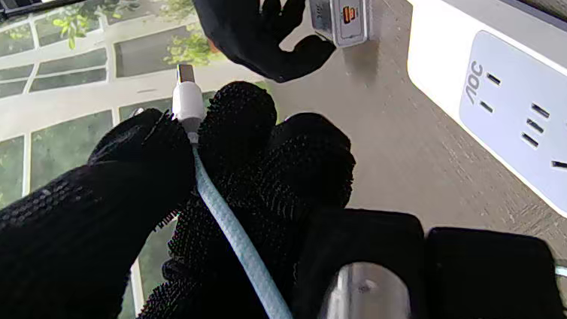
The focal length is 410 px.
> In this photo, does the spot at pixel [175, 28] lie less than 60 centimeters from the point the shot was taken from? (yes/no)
No
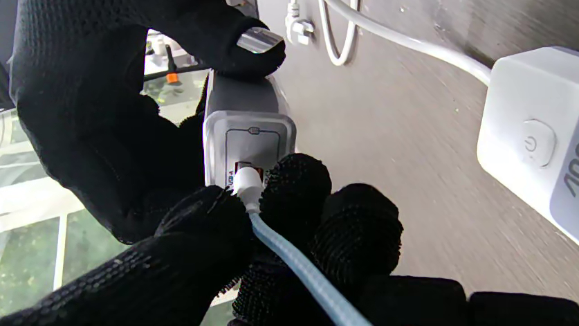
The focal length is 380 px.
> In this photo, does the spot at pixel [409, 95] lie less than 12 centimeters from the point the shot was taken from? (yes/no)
No
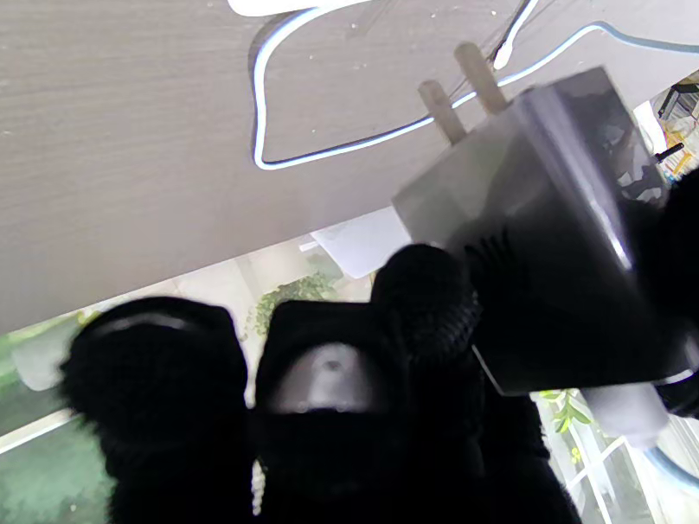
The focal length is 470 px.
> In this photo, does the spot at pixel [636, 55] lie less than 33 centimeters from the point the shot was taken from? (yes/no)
No
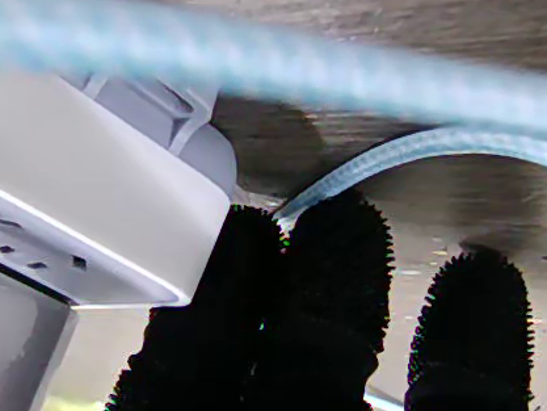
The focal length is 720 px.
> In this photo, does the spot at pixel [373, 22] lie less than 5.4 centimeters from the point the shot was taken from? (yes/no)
No
